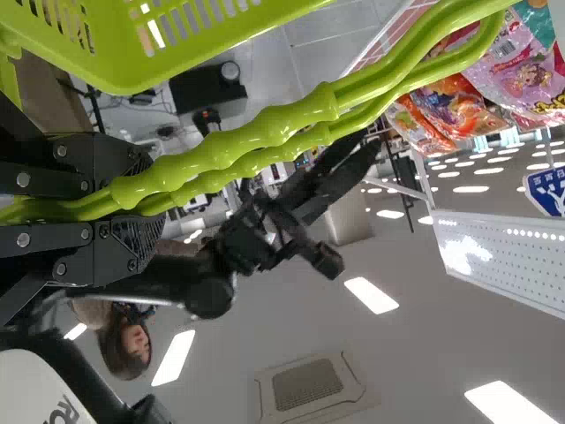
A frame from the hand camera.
Input: Can you tell how far pixel <523, 225> is from the camera, in inches?
Output: About 25.0 inches
Input: what is distance of pixel <467, 109> to the camera
[inches]
Output: About 24.5 inches
Input: closer to camera: pixel <508, 230> or pixel <79, 109>?
Output: Pixel <508, 230>
Input: Check: pixel <553, 290> nearer than 40 inches to camera? Answer yes or no.
Output: Yes
Input: For pixel <516, 291> and pixel <208, 304>, whose distance to the camera is larger?
Output: Pixel <516, 291>
Input: What's the spatial distance between pixel <523, 225> and pixel <553, 290>, in inches?
Output: About 4.8 inches
